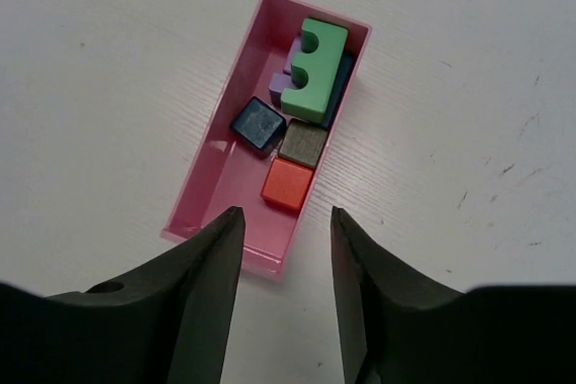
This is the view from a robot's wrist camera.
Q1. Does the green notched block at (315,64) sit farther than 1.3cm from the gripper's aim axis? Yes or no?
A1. yes

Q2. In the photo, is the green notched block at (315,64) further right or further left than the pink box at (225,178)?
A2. right

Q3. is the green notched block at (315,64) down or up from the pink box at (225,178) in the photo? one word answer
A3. up

